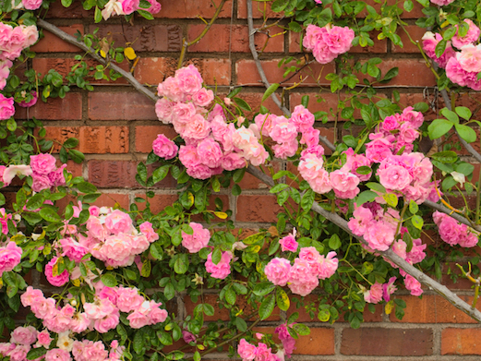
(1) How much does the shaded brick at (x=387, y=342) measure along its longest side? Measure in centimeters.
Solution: around 20.0 cm
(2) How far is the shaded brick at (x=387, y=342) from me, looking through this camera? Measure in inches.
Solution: around 56.2 in
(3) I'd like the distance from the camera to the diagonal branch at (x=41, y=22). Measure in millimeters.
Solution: around 1376 mm
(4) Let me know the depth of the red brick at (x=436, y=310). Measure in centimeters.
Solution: around 142.2 cm
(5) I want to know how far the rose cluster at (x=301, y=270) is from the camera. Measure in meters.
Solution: around 1.252 m
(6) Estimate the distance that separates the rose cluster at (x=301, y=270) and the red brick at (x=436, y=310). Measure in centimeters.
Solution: around 38.3 cm
